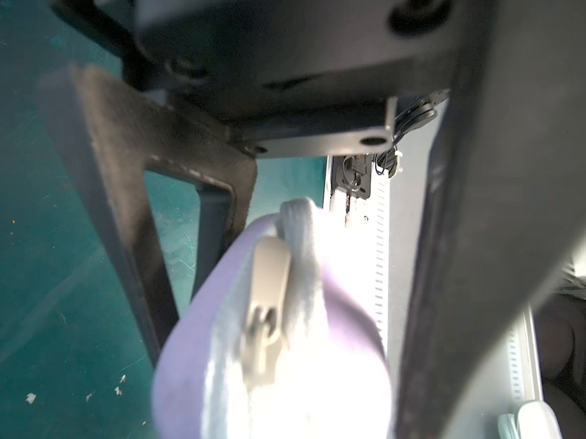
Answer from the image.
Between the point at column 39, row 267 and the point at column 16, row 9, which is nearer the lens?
The point at column 39, row 267.
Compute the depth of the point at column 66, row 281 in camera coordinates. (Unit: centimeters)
21.2 centimeters.
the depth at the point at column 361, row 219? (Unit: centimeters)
40.0 centimeters.
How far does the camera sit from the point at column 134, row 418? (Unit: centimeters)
21.5 centimeters.
